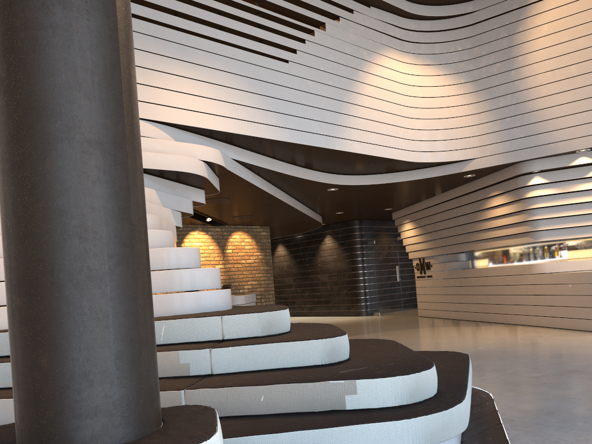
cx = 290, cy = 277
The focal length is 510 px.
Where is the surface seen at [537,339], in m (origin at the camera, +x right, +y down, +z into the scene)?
(3.56, 0.89, 7.34)

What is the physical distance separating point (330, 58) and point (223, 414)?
586cm

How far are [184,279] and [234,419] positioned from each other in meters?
1.47

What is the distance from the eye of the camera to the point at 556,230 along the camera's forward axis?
27.6 feet

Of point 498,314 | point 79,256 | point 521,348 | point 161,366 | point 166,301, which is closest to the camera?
point 79,256

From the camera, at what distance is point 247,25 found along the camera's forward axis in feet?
20.3

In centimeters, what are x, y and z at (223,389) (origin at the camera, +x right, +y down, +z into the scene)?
(-36, 61, 277)

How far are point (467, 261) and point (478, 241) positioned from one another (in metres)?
1.04

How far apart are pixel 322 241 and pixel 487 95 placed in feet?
24.5

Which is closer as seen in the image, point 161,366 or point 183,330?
point 161,366

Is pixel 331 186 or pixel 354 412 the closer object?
pixel 354 412

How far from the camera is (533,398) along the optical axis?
4.12m

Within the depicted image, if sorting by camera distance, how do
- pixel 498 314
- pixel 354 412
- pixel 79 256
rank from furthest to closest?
pixel 498 314 → pixel 354 412 → pixel 79 256

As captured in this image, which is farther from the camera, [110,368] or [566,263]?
[566,263]

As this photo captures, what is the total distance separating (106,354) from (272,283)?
11370 mm

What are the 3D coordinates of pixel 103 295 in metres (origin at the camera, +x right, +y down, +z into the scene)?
(-0.47, 0.05, 1.28)

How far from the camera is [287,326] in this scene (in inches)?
140

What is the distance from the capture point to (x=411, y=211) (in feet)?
40.0

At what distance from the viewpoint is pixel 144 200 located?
146 centimetres

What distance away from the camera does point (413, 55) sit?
329 inches

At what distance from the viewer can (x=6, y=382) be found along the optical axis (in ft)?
10.5

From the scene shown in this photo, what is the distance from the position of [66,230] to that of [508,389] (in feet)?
13.7

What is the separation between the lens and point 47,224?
125 centimetres
